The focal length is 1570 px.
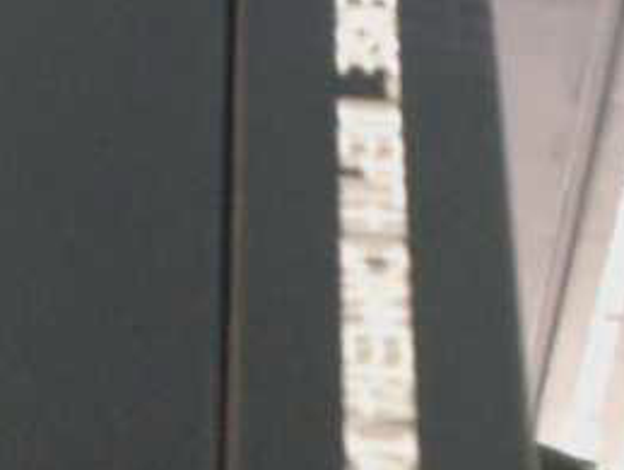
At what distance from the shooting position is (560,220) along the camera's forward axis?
0.34 meters

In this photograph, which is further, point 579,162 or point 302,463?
point 579,162

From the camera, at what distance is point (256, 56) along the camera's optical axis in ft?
0.40

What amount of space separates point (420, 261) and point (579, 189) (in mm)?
224

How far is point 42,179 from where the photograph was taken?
0.11m

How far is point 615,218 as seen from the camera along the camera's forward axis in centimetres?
33.3

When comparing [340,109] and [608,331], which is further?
[608,331]

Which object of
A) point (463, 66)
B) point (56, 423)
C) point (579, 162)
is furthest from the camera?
point (579, 162)

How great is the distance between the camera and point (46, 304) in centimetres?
10.7

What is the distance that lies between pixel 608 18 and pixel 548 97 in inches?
0.76

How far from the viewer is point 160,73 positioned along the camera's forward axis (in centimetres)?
12.0

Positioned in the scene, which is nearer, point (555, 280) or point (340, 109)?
point (340, 109)

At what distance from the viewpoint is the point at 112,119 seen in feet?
0.38

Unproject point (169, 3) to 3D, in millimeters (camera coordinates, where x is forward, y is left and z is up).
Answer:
(124, 11, 18)

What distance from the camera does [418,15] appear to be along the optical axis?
0.417 feet

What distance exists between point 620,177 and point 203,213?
22.9 cm

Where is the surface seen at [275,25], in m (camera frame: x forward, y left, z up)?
(0.124, 0.003, 0.016)

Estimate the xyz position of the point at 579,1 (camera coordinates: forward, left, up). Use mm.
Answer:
(322, -52, 46)

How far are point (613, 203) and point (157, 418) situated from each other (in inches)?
9.50

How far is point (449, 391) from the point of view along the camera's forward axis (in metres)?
0.11

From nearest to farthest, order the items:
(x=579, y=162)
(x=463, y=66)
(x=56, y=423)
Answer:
(x=56, y=423) → (x=463, y=66) → (x=579, y=162)

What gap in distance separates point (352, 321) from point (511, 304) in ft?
0.04

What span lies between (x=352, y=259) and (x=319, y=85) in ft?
0.05
